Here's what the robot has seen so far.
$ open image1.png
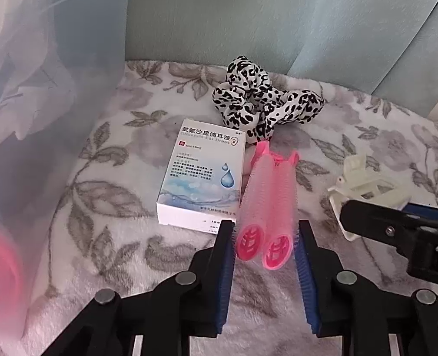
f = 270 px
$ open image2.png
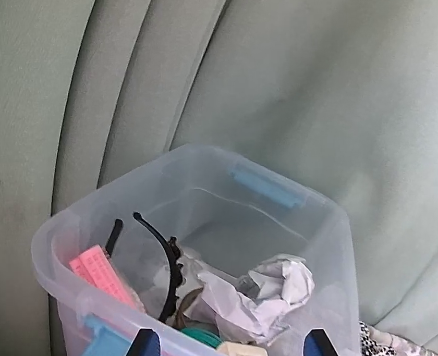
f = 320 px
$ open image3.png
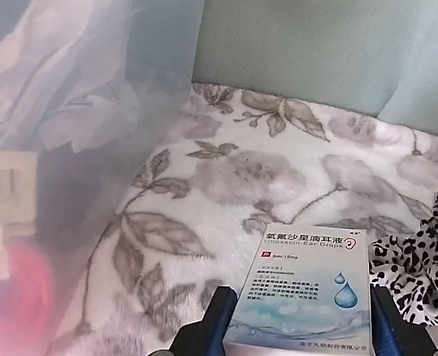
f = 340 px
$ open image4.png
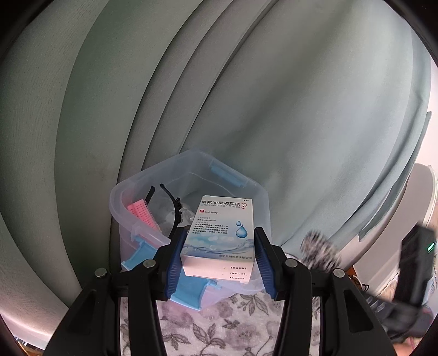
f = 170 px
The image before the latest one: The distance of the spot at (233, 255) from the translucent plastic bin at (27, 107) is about 136 millimetres.
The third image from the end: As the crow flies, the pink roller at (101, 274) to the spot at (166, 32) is 216 millimetres.
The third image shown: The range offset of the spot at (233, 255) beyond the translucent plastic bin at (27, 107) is 90 millimetres.
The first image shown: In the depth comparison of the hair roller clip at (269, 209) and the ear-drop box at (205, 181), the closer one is the hair roller clip.
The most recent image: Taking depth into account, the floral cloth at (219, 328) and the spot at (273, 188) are 334 millimetres apart.
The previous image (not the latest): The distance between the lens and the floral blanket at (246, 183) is 233 millimetres.
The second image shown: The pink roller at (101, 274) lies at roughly 190 millimetres from the camera.
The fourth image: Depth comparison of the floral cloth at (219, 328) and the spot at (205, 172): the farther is the spot at (205, 172).
